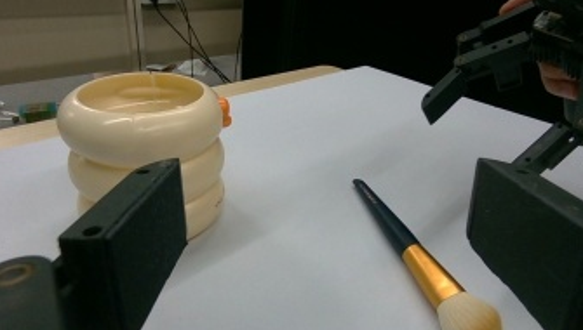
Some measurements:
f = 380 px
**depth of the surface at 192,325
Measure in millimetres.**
Roughly 215 mm.

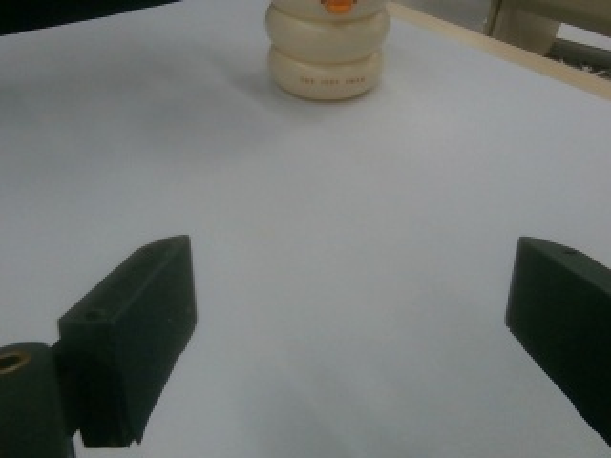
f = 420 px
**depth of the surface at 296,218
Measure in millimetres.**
Roughly 254 mm.

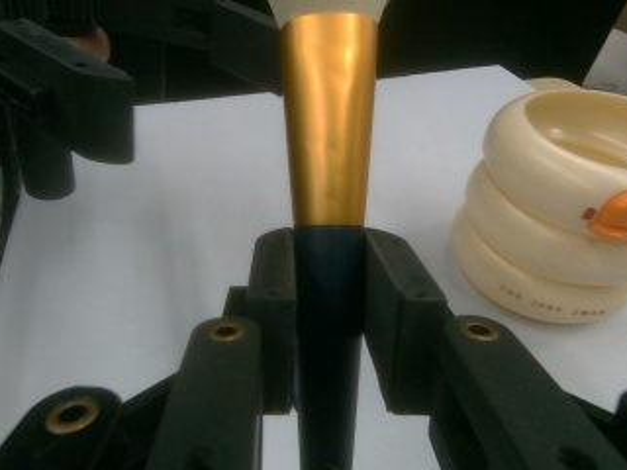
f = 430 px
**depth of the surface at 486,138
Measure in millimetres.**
Roughly 229 mm.

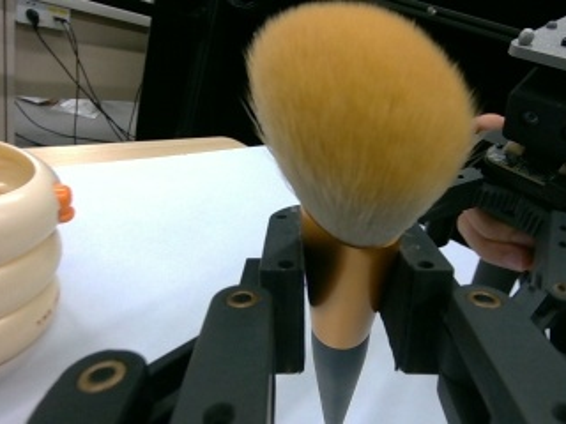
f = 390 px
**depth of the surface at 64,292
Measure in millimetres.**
Roughly 275 mm.

